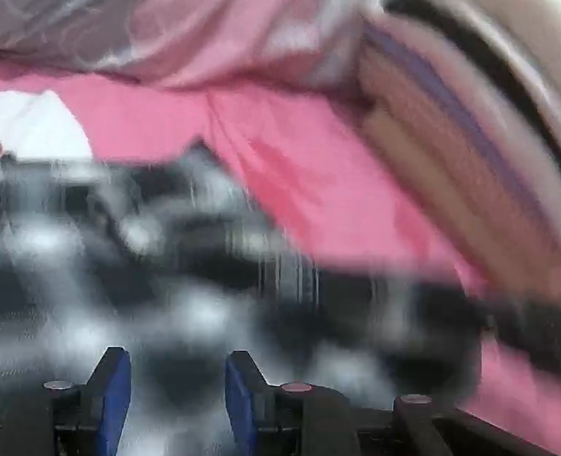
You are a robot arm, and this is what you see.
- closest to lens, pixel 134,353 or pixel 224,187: pixel 134,353
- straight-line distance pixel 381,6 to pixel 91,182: 31.9 centimetres
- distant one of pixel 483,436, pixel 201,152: pixel 201,152
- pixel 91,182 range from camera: 26.3 centimetres
